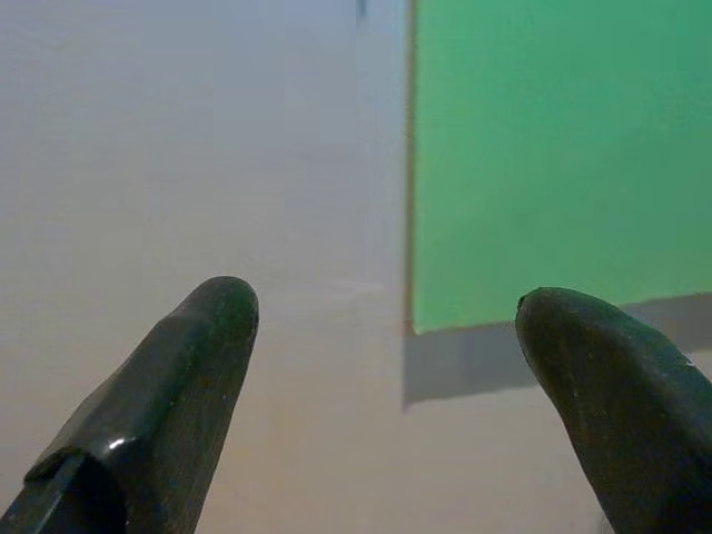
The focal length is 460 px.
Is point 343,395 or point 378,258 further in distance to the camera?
point 343,395

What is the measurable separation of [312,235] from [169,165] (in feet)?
0.319

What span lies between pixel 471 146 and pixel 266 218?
0.451 feet

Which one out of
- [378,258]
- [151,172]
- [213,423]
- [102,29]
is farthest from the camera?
[378,258]

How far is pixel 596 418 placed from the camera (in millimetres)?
74

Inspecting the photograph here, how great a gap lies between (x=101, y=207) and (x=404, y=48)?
0.202 m

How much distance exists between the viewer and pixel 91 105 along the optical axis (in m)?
0.248

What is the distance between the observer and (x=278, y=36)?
0.807ft

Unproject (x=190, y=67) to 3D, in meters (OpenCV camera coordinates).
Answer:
(-0.092, -0.109, 0.247)

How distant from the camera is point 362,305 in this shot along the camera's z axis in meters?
0.331

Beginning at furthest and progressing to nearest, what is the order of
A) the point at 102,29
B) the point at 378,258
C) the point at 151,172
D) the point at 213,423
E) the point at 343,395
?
1. the point at 343,395
2. the point at 378,258
3. the point at 151,172
4. the point at 102,29
5. the point at 213,423

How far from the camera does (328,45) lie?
250 millimetres

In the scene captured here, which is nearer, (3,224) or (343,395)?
(3,224)

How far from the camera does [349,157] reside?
28.2cm

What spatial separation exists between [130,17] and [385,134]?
147mm

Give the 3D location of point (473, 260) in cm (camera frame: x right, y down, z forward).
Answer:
(8.0, -0.4, 32.1)

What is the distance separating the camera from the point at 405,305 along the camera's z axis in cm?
33.3

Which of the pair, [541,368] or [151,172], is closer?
[541,368]

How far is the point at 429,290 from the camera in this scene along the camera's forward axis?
32.5cm

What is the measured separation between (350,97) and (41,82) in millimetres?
165

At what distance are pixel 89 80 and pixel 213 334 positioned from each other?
23.5cm

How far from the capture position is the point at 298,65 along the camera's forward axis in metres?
0.254

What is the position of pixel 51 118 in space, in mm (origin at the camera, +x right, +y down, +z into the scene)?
(-169, -81, 247)
